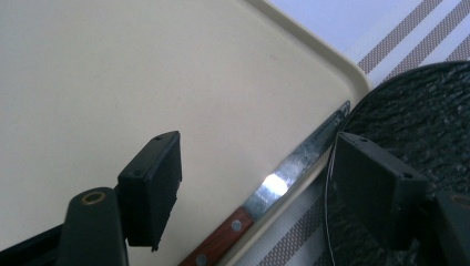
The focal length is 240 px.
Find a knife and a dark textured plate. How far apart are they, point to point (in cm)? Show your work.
Knife: at (300, 160), depth ≈ 16.1 cm
Dark textured plate: at (411, 115), depth ≈ 15.6 cm
Gap across the image ≈ 7.7 cm
Depth gap = 16.1 - 15.6 = 0.5 cm
Straight-line distance = √(gap across the image² + depth gap²) = √(7.7² + 0.5²) = 7.7 cm
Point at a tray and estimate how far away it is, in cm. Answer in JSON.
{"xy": [123, 72], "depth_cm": 19.2}
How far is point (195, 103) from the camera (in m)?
0.18
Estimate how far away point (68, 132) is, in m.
0.18
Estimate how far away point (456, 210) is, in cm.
6.0
